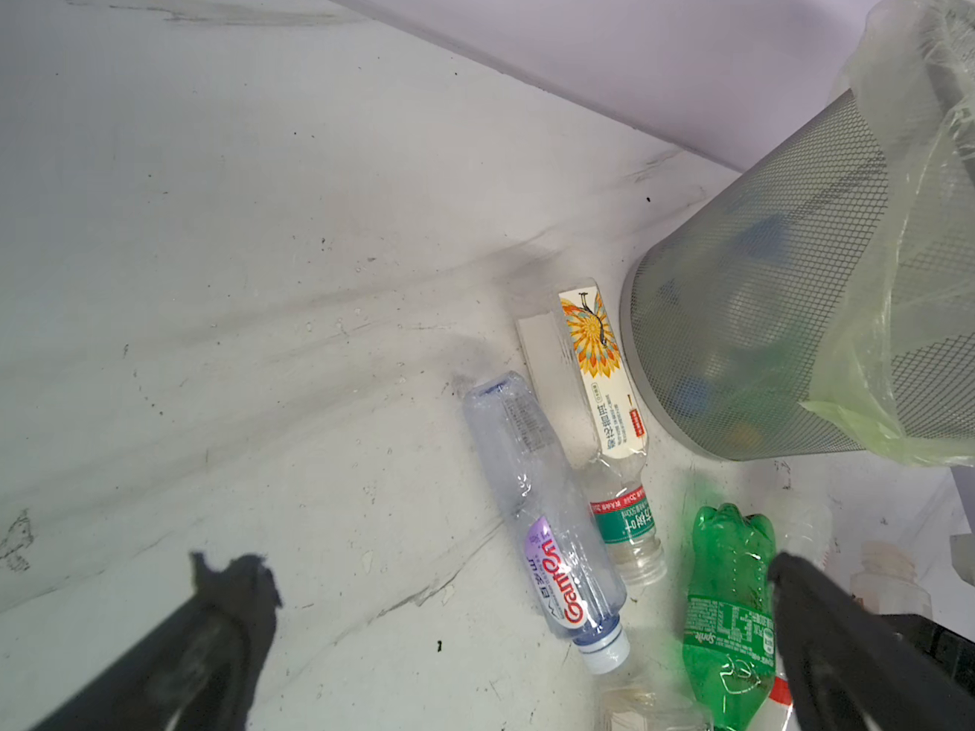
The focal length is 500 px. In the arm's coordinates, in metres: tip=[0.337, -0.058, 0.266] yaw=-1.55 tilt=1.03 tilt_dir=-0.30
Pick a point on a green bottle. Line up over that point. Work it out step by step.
Green bottle: pixel (730, 665)
Going straight down, the gripper lands at: (325, 581)
Offset right in the picture ~ 0.265 m
Offset up in the picture ~ -0.049 m
Picture right, in the arm's axes = (cos(yaw), sin(yaw)) = (cos(-1.55), sin(-1.55)) = (0.021, -1.000)
Picture up, in the arm's axes = (-sin(yaw), cos(yaw)) = (1.000, 0.021)
Move = offset right * picture right + offset up * picture up = 0.265 * (0.021, -1.000) + (-0.049) * (1.000, 0.021) = (-0.043, -0.266) m
New position = tip + move = (0.337, -0.058) + (-0.043, -0.266) = (0.294, -0.324) m
Distance to move = sqrt((-0.043)**2 + (-0.266)**2) = 0.269 m
Lined up to begin with (within 0.02 m)? 0.269 >= 0.02, so no
